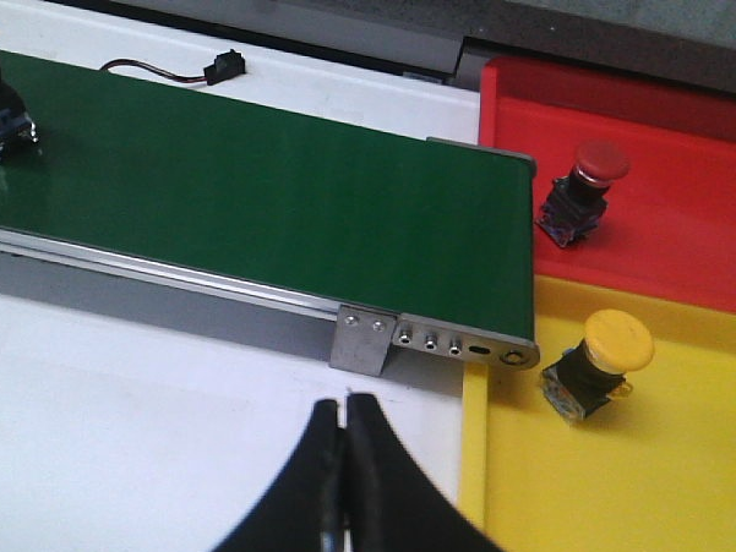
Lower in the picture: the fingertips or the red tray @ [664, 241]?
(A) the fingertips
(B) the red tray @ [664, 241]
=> (A) the fingertips
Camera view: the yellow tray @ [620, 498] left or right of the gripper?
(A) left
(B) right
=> (B) right
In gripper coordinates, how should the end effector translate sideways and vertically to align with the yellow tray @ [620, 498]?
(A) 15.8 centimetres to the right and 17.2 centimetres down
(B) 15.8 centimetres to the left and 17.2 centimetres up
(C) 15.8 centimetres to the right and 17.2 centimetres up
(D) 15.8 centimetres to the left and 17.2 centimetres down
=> (A) 15.8 centimetres to the right and 17.2 centimetres down
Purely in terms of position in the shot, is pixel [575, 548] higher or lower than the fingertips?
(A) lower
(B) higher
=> (A) lower
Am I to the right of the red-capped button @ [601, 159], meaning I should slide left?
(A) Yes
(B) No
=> (B) No
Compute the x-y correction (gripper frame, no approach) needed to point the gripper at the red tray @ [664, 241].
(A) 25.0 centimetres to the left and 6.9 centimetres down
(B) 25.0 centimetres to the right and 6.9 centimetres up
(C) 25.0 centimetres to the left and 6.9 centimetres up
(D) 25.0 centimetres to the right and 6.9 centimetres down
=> (D) 25.0 centimetres to the right and 6.9 centimetres down
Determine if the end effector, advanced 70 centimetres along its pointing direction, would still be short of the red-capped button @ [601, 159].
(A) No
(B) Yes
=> (A) No
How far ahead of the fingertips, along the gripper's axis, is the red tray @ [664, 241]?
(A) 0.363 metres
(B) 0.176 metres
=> (A) 0.363 metres
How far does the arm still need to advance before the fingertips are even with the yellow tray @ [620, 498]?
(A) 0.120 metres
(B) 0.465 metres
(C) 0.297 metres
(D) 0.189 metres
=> (D) 0.189 metres
